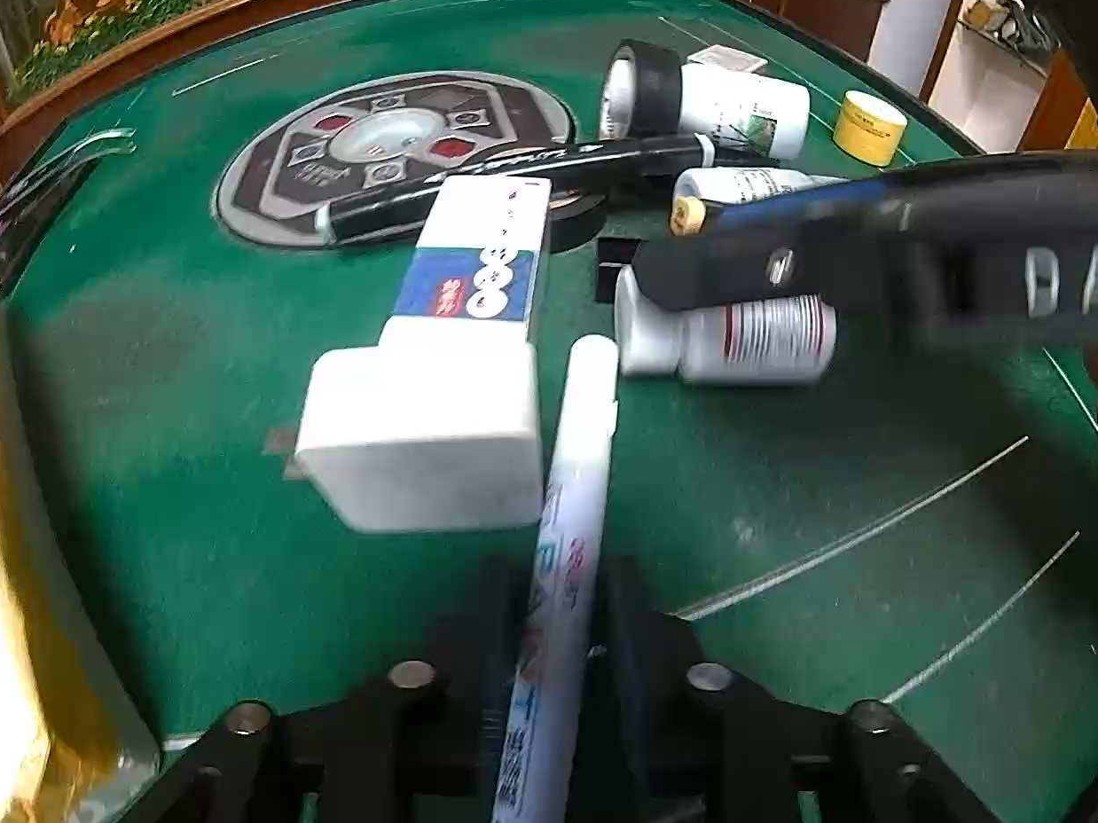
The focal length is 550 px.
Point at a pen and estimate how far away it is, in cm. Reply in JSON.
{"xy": [564, 553], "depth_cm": 11.7}
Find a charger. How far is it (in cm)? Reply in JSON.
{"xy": [422, 438], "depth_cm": 10.1}
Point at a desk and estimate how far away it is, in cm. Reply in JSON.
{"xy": [192, 367], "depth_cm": 16.5}
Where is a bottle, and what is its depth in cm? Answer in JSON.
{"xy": [728, 340], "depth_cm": 14.1}
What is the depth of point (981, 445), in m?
0.152
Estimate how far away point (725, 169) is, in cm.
17.5
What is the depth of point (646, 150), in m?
0.175
